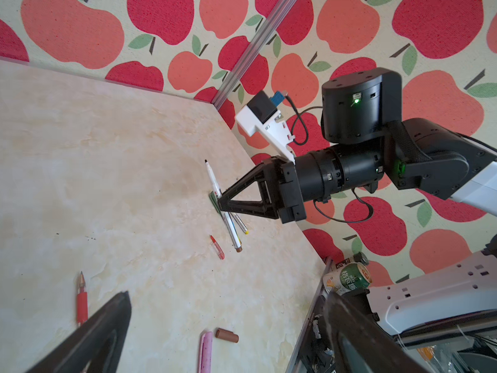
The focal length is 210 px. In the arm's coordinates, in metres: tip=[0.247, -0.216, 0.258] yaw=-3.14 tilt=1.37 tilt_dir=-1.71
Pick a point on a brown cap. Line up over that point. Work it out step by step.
Brown cap: at (224, 334)
Spot straight below the gripper: below the picture
Gap right in the picture ≈ 0.169 m
Gap up in the picture ≈ 0.067 m
Picture right, in the arm's axes = (cos(yaw), sin(yaw)) = (cos(-3.14), sin(-3.14)) = (-1.000, -0.002)
Picture up, in the arm's axes = (-sin(yaw), cos(yaw)) = (0.002, -1.000)
Move = gap right × picture right + gap up × picture up = 0.169 × (-1.000, -0.002) + 0.067 × (0.002, -1.000) = (-0.169, -0.067) m
Target = tip + move = (0.247, -0.216) + (-0.169, -0.067) = (0.078, -0.283) m
Length of the move = √((-0.169)² + (-0.067)²) = 0.182 m
Lined up before moving (within 0.02 m)? 0.182 ≥ 0.02, so no
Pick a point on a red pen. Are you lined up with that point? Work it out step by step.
Red pen: at (81, 298)
Spot straight below the gripper: below the picture
Gap right in the picture ≈ -0.046 m
Gap up in the picture ≈ 0.070 m
Picture right, in the arm's axes = (cos(yaw), sin(yaw)) = (cos(-3.14), sin(-3.14)) = (-1.000, -0.002)
Picture up, in the arm's axes = (-sin(yaw), cos(yaw)) = (0.002, -1.000)
Move = gap right × picture right + gap up × picture up = -0.046 × (-1.000, -0.002) + 0.070 × (0.002, -1.000) = (0.046, -0.070) m
Target = tip + move = (0.247, -0.216) + (0.046, -0.070) = (0.293, -0.286) m
Length of the move = √(0.046² + (-0.070)²) = 0.084 m
Lined up (within 0.02 m)? 0.084 ≥ 0.02, so no
